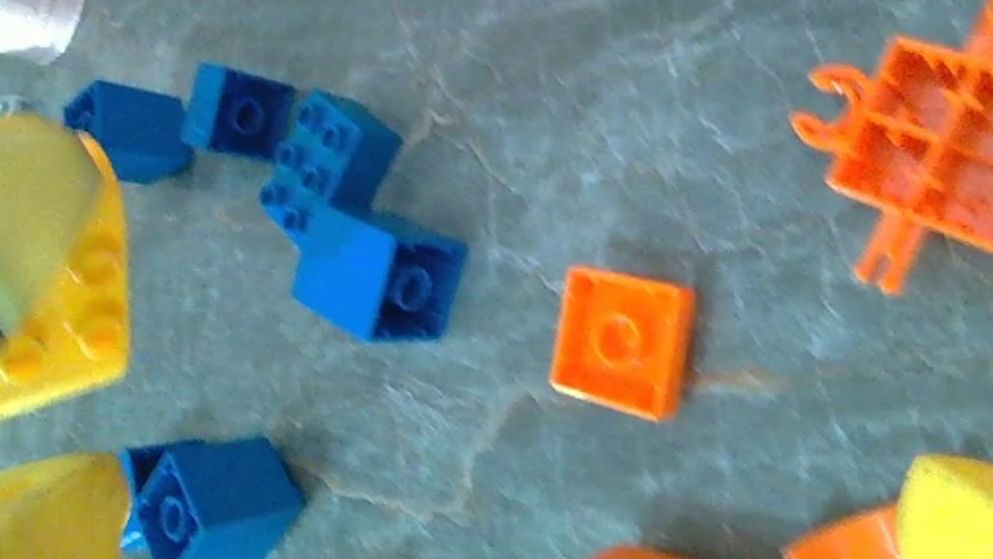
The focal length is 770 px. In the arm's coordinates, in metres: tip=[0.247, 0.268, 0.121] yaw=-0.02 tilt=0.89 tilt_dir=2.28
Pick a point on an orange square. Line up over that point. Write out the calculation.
Orange square: at (623, 342)
Going straight down, the gripper lands at: (805, 418)
Gap right in the picture ≈ -0.040 m
Gap up in the picture ≈ 0.017 m
Picture right, in the arm's axes = (cos(yaw), sin(yaw)) = (cos(-0.02), sin(-0.02)) = (1.000, -0.020)
Picture up, in the arm's axes = (-sin(yaw), cos(yaw)) = (0.020, 1.000)
Move = gap right × picture right + gap up × picture up = -0.040 × (1.000, -0.020) + 0.017 × (0.020, 1.000) = (-0.040, 0.018) m
Target = tip + move = (0.247, 0.268) + (-0.040, 0.018) = (0.207, 0.286) m
Distance to move = √((-0.040)² + 0.018²) = 0.044 m
Lined up before the move (within 0.02 m)? 0.044 ≥ 0.02, so no
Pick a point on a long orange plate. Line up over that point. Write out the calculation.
Long orange plate: at (986, 159)
Going straight down, the gripper lands at: (805, 418)
Gap right in the picture ≈ 0.042 m
Gap up in the picture ≈ 0.053 m
Picture right, in the arm's axes = (cos(yaw), sin(yaw)) = (cos(-0.02), sin(-0.02)) = (1.000, -0.020)
Picture up, in the arm's axes = (-sin(yaw), cos(yaw)) = (0.020, 1.000)
Move = gap right × picture right + gap up × picture up = 0.042 × (1.000, -0.020) + 0.053 × (0.020, 1.000) = (0.043, 0.052) m
Target = tip + move = (0.247, 0.268) + (0.043, 0.052) = (0.290, 0.320) m
Distance to move = √(0.043² + 0.052²) = 0.067 m
Lined up before the move (within 0.02 m)? 0.067 ≥ 0.02, so no
